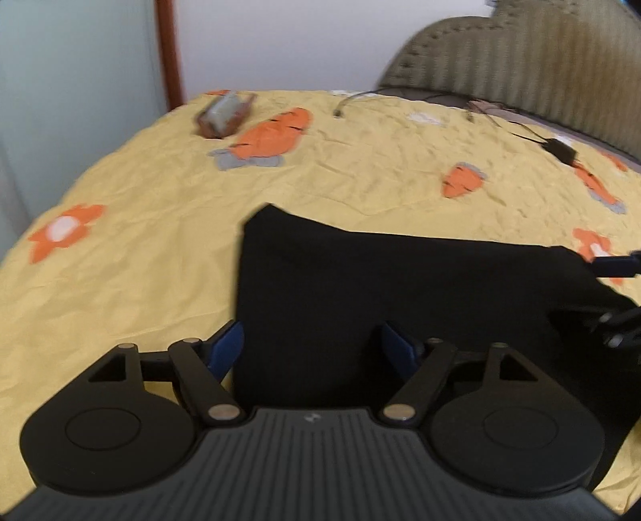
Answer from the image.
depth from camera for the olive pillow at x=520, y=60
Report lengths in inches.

The depth is 28.0 inches.

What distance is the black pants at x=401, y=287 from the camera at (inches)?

Estimated at 6.6 inches.

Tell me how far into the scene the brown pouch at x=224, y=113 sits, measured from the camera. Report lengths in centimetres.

I'd say 40.1 centimetres.

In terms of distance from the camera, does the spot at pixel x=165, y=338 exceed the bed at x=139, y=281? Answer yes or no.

No

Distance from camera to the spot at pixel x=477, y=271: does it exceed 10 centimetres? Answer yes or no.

Yes

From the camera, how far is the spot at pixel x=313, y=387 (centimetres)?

Maybe 12.8 centimetres.

